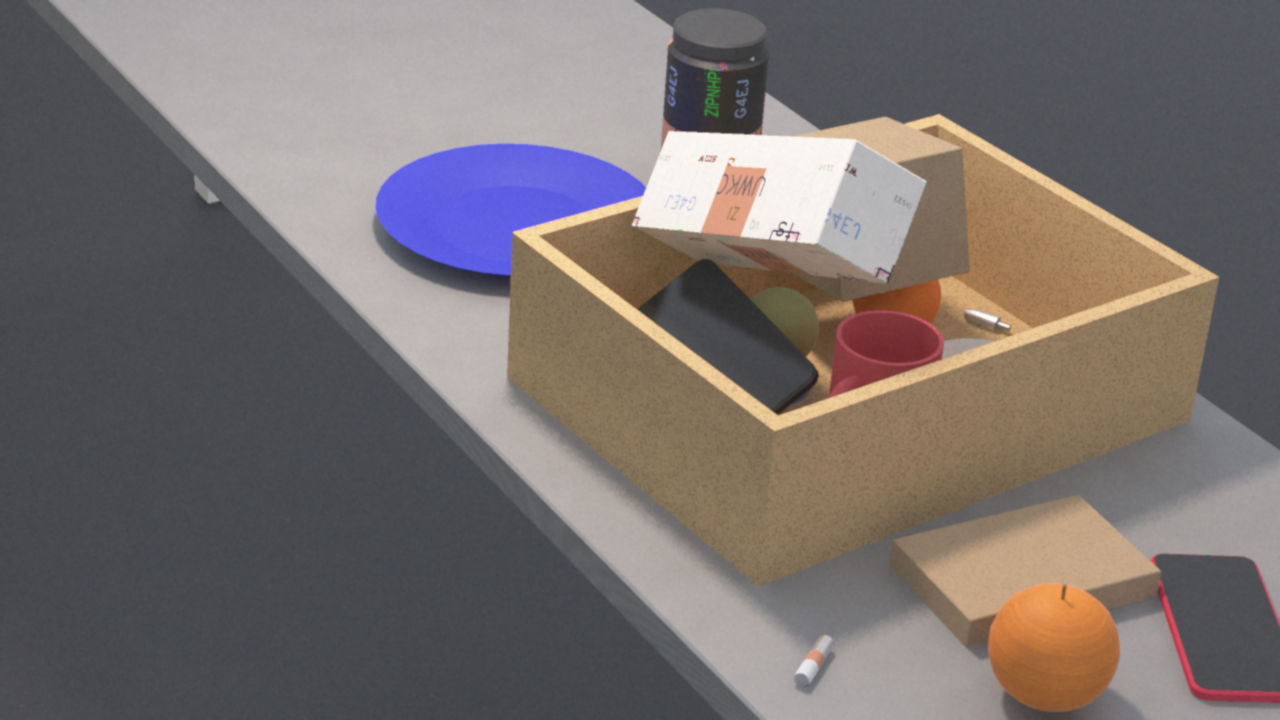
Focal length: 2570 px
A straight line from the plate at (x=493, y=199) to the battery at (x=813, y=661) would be 2.1 feet long.
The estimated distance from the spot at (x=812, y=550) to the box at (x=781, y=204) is 0.8 feet.
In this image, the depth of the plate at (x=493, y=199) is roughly 6.9 feet.
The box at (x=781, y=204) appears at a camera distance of 5.6 feet.
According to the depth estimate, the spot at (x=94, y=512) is 9.2 feet from the camera.
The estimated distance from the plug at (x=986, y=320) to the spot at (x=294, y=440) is 4.0 feet.
